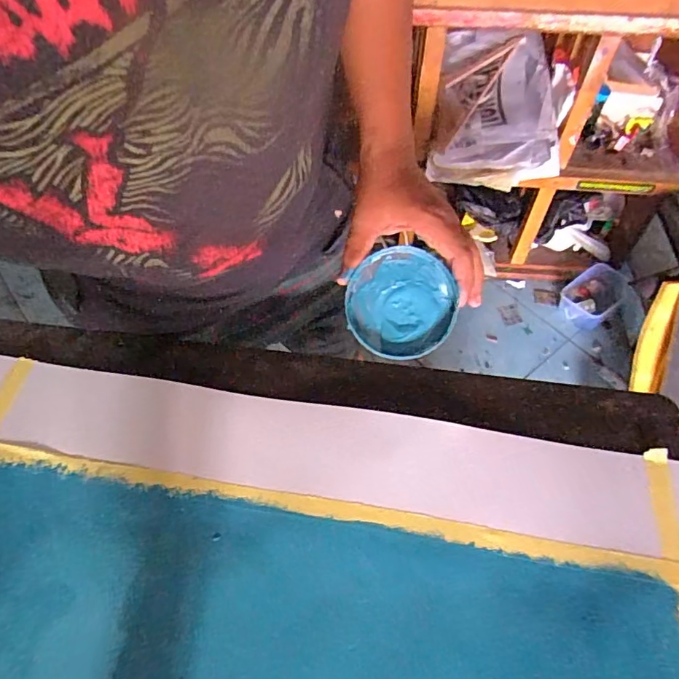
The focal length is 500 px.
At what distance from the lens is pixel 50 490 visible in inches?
18.13

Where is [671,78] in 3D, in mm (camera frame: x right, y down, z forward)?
(795, -626, 1200)

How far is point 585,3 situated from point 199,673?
117.4 cm

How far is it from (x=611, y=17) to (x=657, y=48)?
1.063 feet

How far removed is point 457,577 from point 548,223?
48.41 inches

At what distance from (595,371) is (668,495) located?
1.001 m

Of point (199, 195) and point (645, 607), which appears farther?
point (645, 607)

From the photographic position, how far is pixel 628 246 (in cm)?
145.8

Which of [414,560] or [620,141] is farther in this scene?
[620,141]

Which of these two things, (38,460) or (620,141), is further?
(620,141)

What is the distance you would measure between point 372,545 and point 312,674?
0.106m

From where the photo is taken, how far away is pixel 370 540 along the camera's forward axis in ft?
1.435

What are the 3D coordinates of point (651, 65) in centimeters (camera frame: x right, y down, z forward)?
(76.7, -67.2, 122.9)

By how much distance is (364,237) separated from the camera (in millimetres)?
408

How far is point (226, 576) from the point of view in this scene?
42.5 cm

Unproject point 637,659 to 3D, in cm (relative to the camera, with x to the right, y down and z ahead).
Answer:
(23.2, 24.9, 39.0)

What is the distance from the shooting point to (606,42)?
1021mm

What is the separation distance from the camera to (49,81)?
0.218 m

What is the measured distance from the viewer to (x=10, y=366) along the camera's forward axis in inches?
20.83

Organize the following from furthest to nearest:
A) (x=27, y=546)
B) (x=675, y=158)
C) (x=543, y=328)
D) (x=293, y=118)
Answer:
(x=543, y=328) → (x=675, y=158) → (x=27, y=546) → (x=293, y=118)

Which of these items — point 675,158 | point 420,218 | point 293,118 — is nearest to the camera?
point 293,118

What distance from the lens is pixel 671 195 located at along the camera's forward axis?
4.378ft

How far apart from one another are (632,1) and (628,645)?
106.1cm
